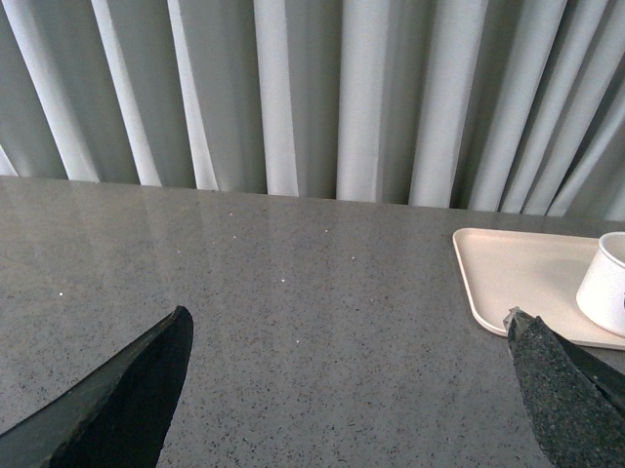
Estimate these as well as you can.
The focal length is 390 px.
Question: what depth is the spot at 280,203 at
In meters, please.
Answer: 0.706

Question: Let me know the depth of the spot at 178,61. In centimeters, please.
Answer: 59.3

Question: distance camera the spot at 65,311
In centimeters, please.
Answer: 45.1

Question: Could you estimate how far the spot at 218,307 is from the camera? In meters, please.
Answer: 0.459

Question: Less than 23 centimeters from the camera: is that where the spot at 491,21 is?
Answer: no

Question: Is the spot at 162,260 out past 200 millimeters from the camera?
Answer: yes

